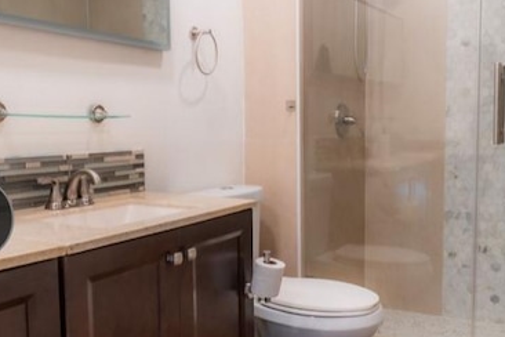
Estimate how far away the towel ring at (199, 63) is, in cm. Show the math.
Edge pixels: (197, 27), (206, 76)
True size ~ 19.9 cm
Size in the image = sqrt((206 - 197)**2 + (76 - 27)**2) = 50 px
Focal length ~ 560 px
Depth = focal length * true size / size in the image = 560 * 19.9 / 50 = 222.9 cm
